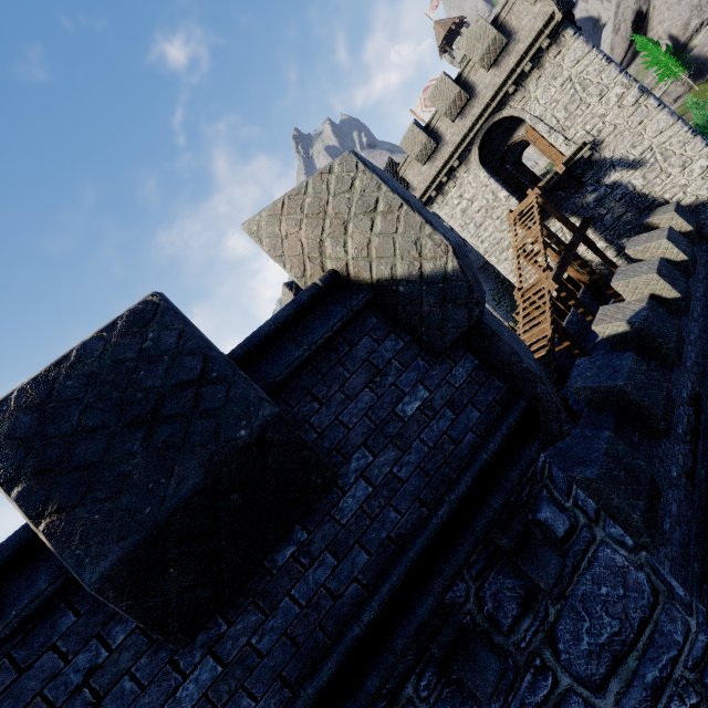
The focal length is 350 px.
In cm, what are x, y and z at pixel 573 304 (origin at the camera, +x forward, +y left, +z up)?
(1419, -880, 197)

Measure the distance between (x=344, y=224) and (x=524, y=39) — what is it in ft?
67.6

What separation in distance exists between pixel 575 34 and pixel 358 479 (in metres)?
22.6

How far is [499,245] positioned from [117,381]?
2270cm

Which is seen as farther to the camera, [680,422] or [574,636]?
[680,422]

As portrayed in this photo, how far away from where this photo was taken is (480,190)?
2055 centimetres

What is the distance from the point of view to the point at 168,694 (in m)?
2.23

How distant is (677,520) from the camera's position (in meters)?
7.88

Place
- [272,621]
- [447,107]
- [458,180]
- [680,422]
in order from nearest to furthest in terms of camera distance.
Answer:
[272,621] → [680,422] → [447,107] → [458,180]

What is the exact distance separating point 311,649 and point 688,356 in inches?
558

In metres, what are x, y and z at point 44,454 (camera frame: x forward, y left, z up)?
(2.02, 1.76, -0.57)

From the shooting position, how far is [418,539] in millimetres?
2709

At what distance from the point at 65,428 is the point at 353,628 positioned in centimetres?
227

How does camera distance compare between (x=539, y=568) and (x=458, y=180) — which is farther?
(x=458, y=180)

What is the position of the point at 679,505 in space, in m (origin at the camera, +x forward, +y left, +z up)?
(8.12, -7.48, -3.47)

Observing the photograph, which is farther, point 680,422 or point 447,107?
point 447,107

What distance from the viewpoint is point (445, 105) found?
61.4ft

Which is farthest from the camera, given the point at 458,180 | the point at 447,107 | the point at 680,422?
the point at 458,180

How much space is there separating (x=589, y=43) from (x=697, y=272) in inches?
445

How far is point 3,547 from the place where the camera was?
2.29 m

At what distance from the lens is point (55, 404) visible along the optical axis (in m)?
2.09

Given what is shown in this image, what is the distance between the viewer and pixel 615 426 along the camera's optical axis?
28.1 ft

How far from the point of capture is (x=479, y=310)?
296cm
